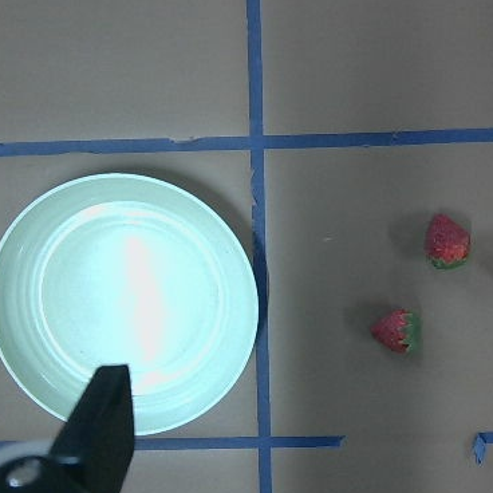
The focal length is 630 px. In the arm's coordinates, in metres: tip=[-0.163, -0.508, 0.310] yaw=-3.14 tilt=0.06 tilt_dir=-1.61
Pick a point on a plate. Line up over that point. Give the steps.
Plate: pixel (118, 268)
Going straight down, the gripper lands at: (298, 220)
Offset right in the picture ~ -0.134 m
Offset up in the picture ~ -0.033 m
Picture right, in the arm's axes = (cos(yaw), sin(yaw)) = (cos(-3.14), sin(-3.14)) = (-1.000, -0.002)
Picture up, in the arm's axes = (-sin(yaw), cos(yaw)) = (0.002, -1.000)
Move = offset right * picture right + offset up * picture up = -0.134 * (-1.000, -0.002) + (-0.033) * (0.002, -1.000) = (0.134, 0.033) m
Goal = tip + move = (-0.163, -0.508) + (0.134, 0.033) = (-0.029, -0.475) m
Distance to move = sqrt(0.134**2 + 0.033**2) = 0.138 m
Lined up to begin with (within 0.02 m)? 0.138 >= 0.02, so no
